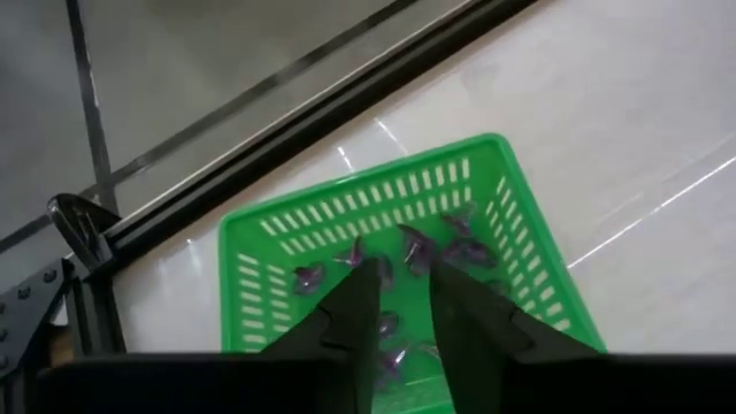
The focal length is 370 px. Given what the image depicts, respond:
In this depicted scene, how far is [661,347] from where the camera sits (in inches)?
7.01

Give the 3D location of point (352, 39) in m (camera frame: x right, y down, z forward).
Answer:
(-0.076, -0.688, 1.494)

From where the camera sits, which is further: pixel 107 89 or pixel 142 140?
pixel 107 89

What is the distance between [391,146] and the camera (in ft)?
0.86

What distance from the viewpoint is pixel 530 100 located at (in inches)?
9.90

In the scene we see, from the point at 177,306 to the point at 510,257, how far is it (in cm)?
21.1

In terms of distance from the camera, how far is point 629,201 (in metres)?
0.21

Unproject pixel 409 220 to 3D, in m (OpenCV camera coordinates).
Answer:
(0.023, 0.006, 0.224)

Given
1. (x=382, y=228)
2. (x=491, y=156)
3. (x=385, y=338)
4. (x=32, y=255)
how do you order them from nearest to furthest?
(x=491, y=156) < (x=385, y=338) < (x=382, y=228) < (x=32, y=255)

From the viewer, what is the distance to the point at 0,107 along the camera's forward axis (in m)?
1.90

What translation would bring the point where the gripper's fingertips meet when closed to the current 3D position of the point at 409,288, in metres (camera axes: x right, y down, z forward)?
(0.012, 0.025, 0.103)

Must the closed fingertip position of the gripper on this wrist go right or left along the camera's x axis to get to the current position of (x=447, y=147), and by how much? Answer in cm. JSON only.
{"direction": "right", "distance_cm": 2.7}

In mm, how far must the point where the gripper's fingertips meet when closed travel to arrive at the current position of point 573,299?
76

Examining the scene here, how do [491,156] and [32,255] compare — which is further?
[32,255]

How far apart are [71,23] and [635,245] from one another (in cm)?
285.4

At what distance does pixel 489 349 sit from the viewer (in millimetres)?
68

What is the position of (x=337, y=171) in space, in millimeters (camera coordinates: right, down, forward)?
(-24, -27, 263)

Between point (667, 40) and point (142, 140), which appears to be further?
point (142, 140)

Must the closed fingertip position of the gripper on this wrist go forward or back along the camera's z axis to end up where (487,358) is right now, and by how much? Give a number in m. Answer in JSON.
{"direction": "back", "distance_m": 0.040}

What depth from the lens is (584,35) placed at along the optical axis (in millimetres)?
264

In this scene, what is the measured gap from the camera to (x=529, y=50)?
0.27m

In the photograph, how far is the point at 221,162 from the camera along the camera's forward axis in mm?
272

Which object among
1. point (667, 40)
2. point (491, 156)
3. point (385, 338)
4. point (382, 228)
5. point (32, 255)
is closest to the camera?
point (491, 156)

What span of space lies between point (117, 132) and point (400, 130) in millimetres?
1778

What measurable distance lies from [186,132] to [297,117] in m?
1.45

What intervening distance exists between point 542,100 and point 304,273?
0.634 feet

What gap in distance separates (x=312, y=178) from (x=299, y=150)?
0.03 m
